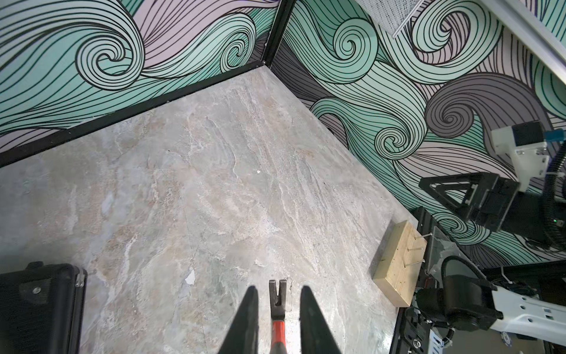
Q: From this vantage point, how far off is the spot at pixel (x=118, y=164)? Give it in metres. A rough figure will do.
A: Somewhere near 0.36 m.
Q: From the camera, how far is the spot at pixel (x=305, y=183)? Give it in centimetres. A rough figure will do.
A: I'd say 52 cm.
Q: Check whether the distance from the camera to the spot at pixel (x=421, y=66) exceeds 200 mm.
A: yes
